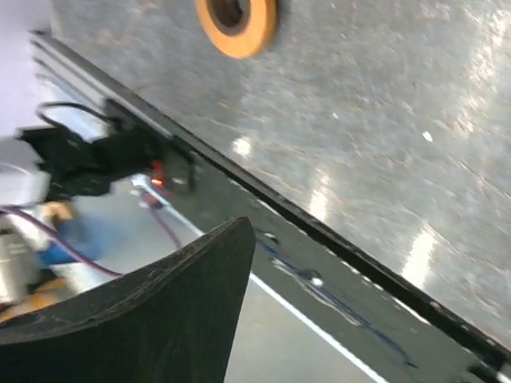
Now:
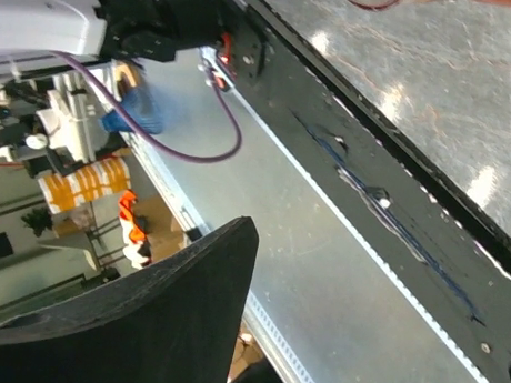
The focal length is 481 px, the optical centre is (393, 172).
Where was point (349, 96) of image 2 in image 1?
[272, 197]
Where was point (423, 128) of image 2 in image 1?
[334, 214]
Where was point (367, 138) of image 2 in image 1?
[292, 229]
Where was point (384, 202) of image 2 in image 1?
[317, 281]
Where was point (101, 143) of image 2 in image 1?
[31, 279]
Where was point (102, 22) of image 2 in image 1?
[45, 175]
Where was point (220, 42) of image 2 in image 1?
[150, 169]
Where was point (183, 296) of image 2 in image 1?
on the gripper
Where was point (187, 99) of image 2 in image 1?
[123, 222]
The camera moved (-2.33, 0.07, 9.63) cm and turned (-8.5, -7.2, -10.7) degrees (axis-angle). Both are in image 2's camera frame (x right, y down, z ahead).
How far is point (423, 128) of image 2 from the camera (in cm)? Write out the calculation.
In image 1: (334, 214)
Lens distortion: small
Corrected for the turn = (334, 214) rotated by (8.5, 7.2, 10.7) degrees = (394, 137)
Parallax in x = 394 - 423 = -29 px
Pixels from centre = 394 - 393 = 1 px
Depth = (focal length × move right - pixels from centre × move ahead) / parallax = (481 × (-2.33) - 1 × 9.63) / (-29) = (-1120.73 - 9.63) / (-29) = -1130.36 / (-29) = 39.0 cm
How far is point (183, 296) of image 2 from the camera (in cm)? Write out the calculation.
In image 1: it moves with the camera, so can't triangulate
Depth ≈ 9.9 cm
